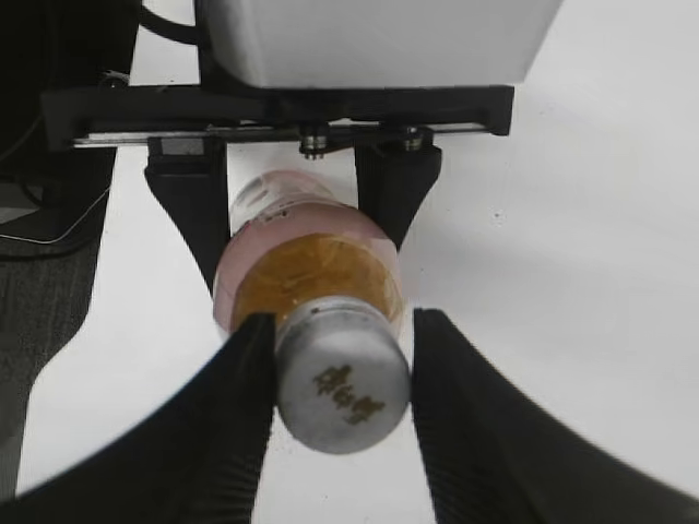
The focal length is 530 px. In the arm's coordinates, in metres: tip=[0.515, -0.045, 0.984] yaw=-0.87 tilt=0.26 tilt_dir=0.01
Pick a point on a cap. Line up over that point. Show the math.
Cap: at (343, 371)
Where the gripper would land: (346, 354)
Error right in the picture: about -0.003 m
Error up in the picture: about 0.003 m
Picture right, in the arm's axes = (cos(yaw), sin(yaw)) = (cos(-0.87), sin(-0.87)) = (0.645, -0.764)
Picture up, in the arm's axes = (-sin(yaw), cos(yaw)) = (0.764, 0.645)
Move = error right * picture right + error up * picture up = -0.003 * (0.645, -0.764) + 0.003 * (0.764, 0.645) = (0.000, 0.004) m
Goal = tip + move = (0.515, -0.045) + (0.000, 0.004) = (0.515, -0.041) m
Distance to move = sqrt(0.000^2 + 0.004^2) = 0.004 m
Lined up to begin with (within 0.02 m)? 0.004 < 0.02, so yes
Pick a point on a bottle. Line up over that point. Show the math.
Bottle: at (307, 259)
Where the gripper would land: (346, 354)
Error right in the picture: about -0.006 m
Error up in the picture: about 0.015 m
Picture right, in the arm's axes = (cos(yaw), sin(yaw)) = (cos(-0.87), sin(-0.87)) = (0.645, -0.764)
Picture up, in the arm's axes = (-sin(yaw), cos(yaw)) = (0.764, 0.645)
Move = error right * picture right + error up * picture up = -0.006 * (0.645, -0.764) + 0.015 * (0.764, 0.645) = (0.008, 0.014) m
Goal = tip + move = (0.515, -0.045) + (0.008, 0.014) = (0.523, -0.031) m
Distance to move = sqrt(0.008^2 + 0.014^2) = 0.016 m
Lined up to begin with (within 0.02 m)? 0.016 < 0.02, so yes
